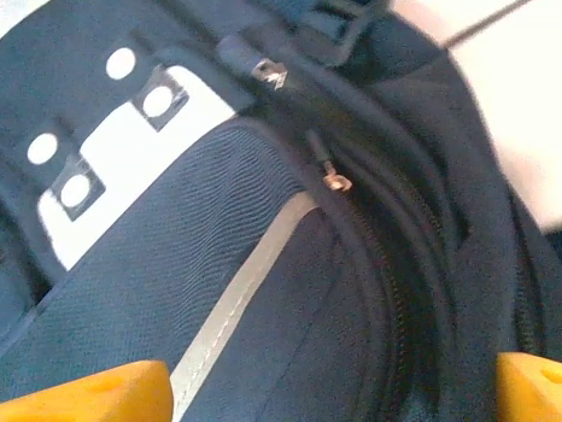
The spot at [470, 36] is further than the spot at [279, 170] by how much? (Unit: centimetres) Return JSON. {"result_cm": 3.2}
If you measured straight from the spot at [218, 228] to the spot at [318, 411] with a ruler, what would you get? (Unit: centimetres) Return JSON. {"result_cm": 6.6}
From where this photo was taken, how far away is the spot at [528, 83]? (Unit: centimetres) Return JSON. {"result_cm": 17.2}
